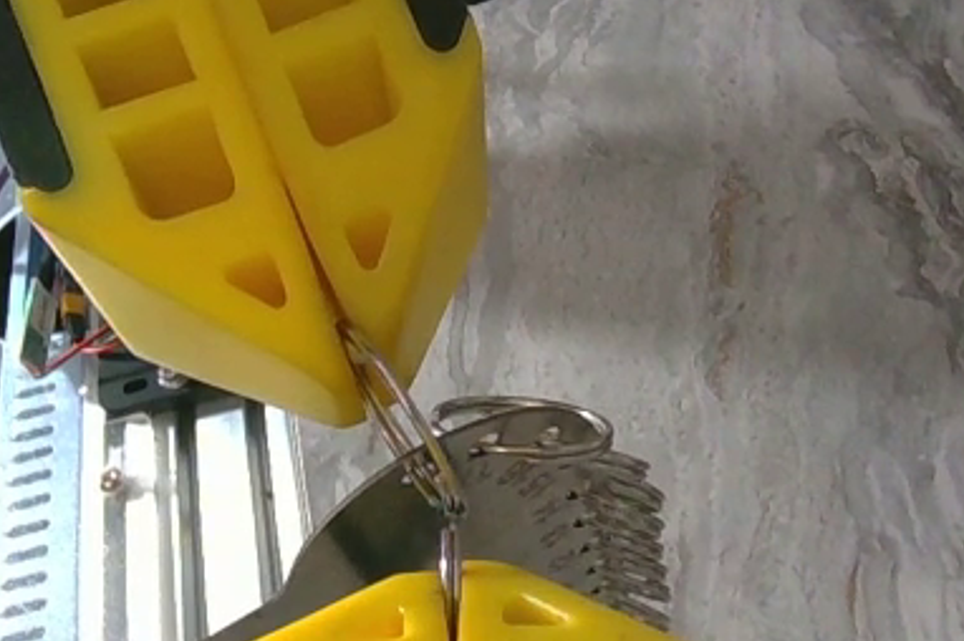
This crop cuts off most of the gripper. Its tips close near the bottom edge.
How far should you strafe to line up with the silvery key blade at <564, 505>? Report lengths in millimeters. It comes to 14 millimeters to the right.
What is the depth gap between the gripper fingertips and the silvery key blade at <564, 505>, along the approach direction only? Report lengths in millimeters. Close to 26 millimeters.
